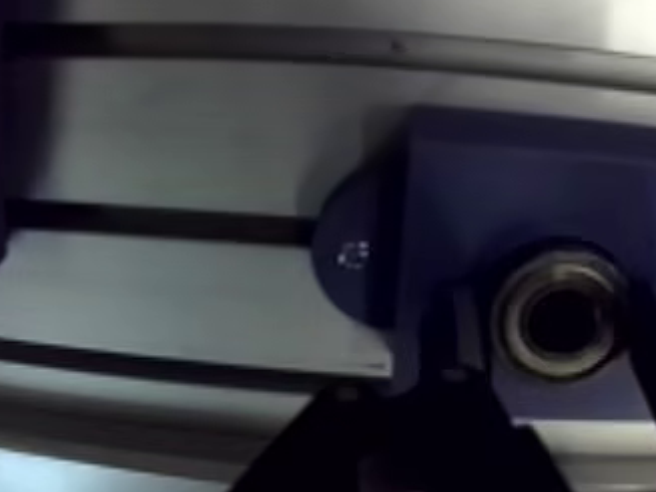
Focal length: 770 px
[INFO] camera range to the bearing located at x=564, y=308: 6.7 inches.
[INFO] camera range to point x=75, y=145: 7.8 inches.
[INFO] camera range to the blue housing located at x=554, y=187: 6.4 inches.
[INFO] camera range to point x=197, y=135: 7.6 inches.
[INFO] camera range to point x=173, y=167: 7.8 inches.
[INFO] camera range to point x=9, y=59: 7.4 inches.
